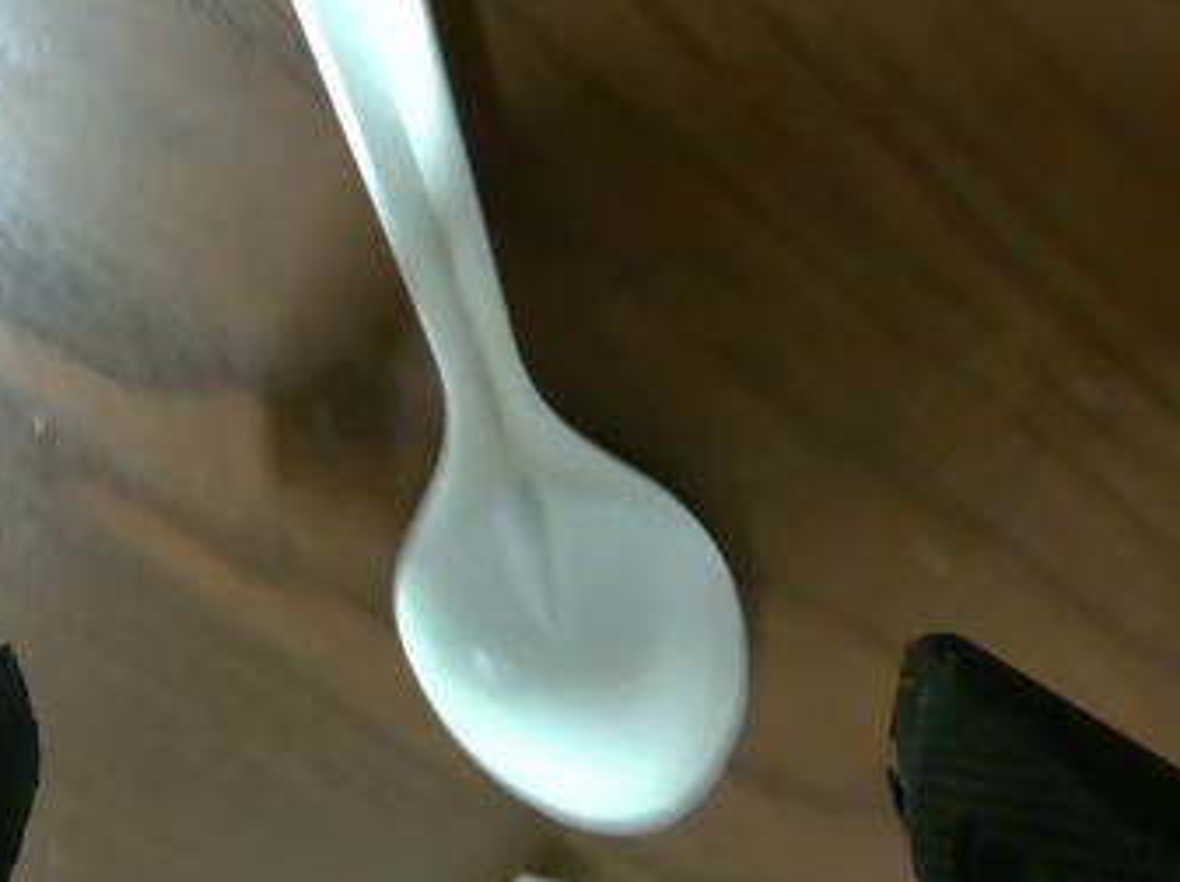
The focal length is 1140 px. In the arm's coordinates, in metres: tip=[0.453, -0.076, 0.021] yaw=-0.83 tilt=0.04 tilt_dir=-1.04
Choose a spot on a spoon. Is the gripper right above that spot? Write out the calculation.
Spoon: pixel (572, 631)
Spot straight below the gripper: (429, 496)
Offset right in the image ≈ 0.017 m
Offset up in the image ≈ -0.018 m
Image right, in the arm's axes = (cos(yaw), sin(yaw)) = (cos(-0.83), sin(-0.83)) = (0.675, -0.738)
Image up, in the arm's axes = (-sin(yaw), cos(yaw)) = (0.738, 0.675)
Move = offset right × image right + offset up × image up = 0.017 × (0.675, -0.738) + (-0.018) × (0.738, 0.675) = (-0.002, -0.025) m
New position = tip + move = (0.453, -0.076) + (-0.002, -0.025) = (0.451, -0.101) m
Length of the move = √((-0.002)² + (-0.025)²) = 0.025 m
Lined up (within 0.02 m)? 0.025 ≥ 0.02, so no
